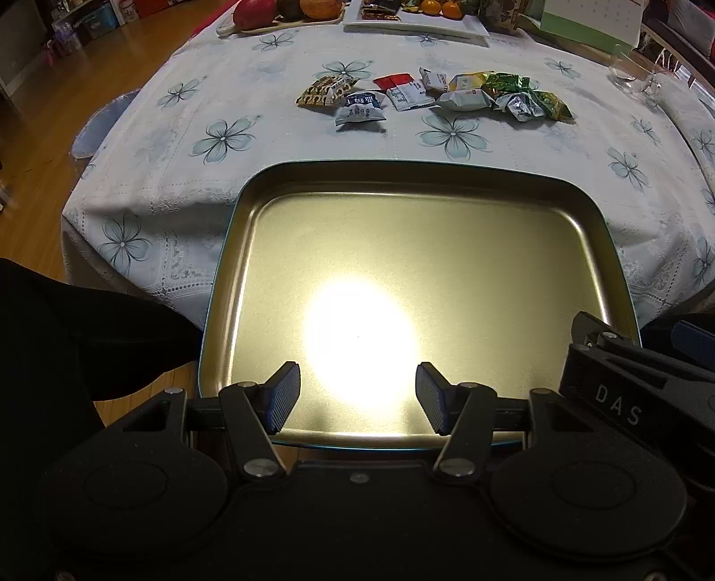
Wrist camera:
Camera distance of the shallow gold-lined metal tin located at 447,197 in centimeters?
27.0
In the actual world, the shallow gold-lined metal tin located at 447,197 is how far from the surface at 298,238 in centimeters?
12.9
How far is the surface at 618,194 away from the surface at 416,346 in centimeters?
30.5
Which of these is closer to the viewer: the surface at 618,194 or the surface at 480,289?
surface at 480,289
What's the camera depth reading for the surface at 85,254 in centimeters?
32.2
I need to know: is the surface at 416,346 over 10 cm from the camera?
Yes.
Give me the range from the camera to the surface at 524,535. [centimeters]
3.9
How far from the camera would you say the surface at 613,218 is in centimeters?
27.2
